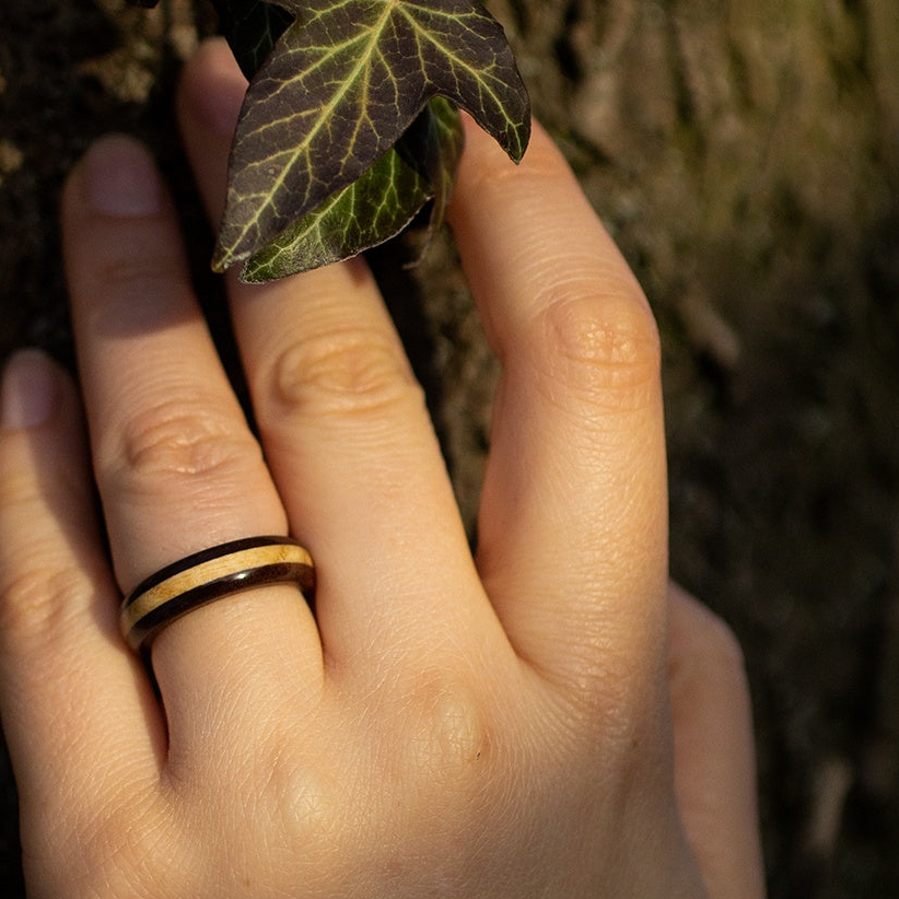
The length of the two-tone wood ring at pixel 211,581 is what? Report lengths in millimeters. 20
Work out how far the two-tone wood ring at pixel 211,581 is from the camera's viewpoint. Report lengths in millimeters. 163
